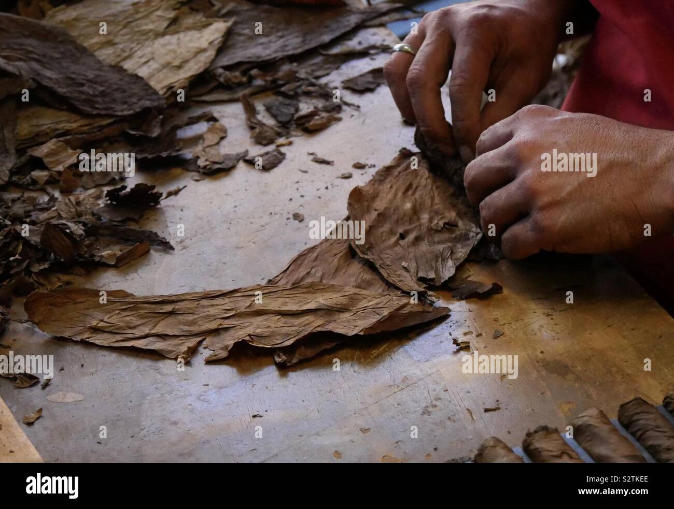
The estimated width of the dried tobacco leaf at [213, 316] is 44 millimeters.
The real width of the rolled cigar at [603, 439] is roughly 21 millimeters.
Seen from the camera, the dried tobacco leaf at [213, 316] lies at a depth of 682 millimeters.
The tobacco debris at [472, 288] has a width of 12 millimeters.
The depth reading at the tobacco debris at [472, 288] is 688 millimeters.
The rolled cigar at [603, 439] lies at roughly 573 millimeters from the camera.
